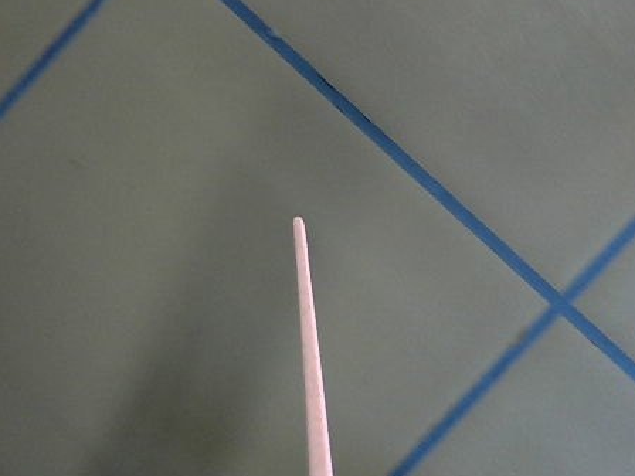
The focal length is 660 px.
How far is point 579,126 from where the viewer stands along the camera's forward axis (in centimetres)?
49.0

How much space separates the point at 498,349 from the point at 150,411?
261mm

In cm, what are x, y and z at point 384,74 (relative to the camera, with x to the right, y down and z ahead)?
(5.0, -12.2, 49.0)

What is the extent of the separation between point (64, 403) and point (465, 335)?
0.998ft

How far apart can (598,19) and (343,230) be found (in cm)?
24.1

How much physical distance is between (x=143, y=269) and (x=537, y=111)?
0.314 meters

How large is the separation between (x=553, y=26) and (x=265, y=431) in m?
0.366

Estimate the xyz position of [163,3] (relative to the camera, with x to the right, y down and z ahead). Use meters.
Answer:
(-0.117, -0.178, 0.489)

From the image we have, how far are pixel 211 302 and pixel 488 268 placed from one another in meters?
0.205

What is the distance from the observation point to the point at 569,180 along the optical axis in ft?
1.607

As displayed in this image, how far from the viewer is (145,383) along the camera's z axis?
1.596 ft

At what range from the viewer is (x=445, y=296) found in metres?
0.488

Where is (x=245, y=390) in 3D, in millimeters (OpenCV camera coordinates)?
(-53, 114, 487)

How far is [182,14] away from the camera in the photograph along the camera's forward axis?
0.490m

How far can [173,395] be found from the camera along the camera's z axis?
48.6 cm

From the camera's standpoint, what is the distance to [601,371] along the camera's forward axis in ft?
1.603

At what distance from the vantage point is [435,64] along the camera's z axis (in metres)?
0.490

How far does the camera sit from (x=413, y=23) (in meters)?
0.490
